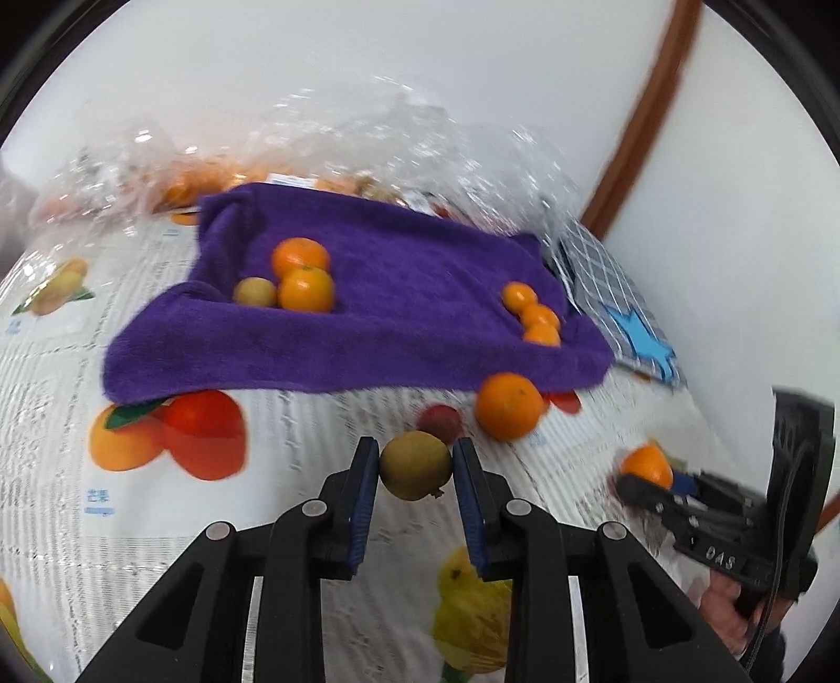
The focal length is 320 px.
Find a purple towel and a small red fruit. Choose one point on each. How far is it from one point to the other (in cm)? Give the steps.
Purple towel: pixel (398, 293), depth ≈ 25.2 cm
Small red fruit: pixel (439, 423), depth ≈ 15.9 cm
Difference across the image ≈ 8.8 cm
Depth difference = 25.2 - 15.9 = 9.3 cm
Total distance = sqrt(difference across the image^2 + depth difference^2) = sqrt(8.8^2 + 9.3^2) = 12.8 cm
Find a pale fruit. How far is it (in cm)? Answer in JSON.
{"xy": [254, 292], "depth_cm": 16.8}
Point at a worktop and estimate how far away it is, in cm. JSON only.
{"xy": [326, 420], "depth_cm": 15.7}
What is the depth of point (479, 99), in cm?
38.3
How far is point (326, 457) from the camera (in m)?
0.142
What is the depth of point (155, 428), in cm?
11.0
